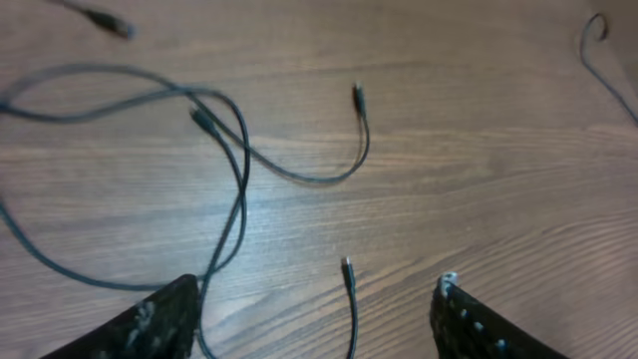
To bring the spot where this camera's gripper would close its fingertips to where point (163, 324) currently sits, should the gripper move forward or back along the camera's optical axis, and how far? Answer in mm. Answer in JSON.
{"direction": "back", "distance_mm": 21}

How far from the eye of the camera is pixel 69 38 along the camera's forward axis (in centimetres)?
31.7

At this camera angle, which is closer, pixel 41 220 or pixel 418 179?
pixel 41 220

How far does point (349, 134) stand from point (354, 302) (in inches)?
7.71

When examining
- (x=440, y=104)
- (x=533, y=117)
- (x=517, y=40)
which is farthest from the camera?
(x=517, y=40)

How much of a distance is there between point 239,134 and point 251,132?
13 millimetres

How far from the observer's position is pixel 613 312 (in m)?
0.474

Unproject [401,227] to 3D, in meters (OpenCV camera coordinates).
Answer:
(0.097, 0.057, 0.387)

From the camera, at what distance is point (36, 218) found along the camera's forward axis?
262mm

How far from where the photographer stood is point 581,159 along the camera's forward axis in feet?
1.867

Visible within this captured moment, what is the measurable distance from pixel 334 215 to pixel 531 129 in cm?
40.8

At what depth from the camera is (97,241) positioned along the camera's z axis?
0.892ft

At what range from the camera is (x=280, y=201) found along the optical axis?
0.342 metres

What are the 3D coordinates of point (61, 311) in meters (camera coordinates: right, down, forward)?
(-0.201, 0.102, 0.249)

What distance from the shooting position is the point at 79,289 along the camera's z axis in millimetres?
258

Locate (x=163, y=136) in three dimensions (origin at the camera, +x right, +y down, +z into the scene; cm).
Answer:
(-15.5, -4.4, 32.0)

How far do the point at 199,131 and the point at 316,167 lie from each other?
131 millimetres

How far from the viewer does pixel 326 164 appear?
37.7 centimetres

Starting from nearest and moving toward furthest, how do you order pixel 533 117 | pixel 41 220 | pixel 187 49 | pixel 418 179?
pixel 41 220
pixel 187 49
pixel 418 179
pixel 533 117

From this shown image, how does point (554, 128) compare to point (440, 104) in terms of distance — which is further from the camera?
point (554, 128)

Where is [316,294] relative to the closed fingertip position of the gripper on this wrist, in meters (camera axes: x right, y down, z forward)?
(-0.003, 0.081, 0.230)

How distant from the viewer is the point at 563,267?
0.466 m

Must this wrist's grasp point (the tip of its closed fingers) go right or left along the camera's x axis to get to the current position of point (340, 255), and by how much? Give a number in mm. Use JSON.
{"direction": "right", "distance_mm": 23}

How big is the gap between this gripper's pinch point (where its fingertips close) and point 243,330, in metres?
0.231

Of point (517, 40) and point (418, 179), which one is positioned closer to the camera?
point (418, 179)

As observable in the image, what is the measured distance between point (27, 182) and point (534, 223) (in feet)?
1.968

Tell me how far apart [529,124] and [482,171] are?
0.540 ft
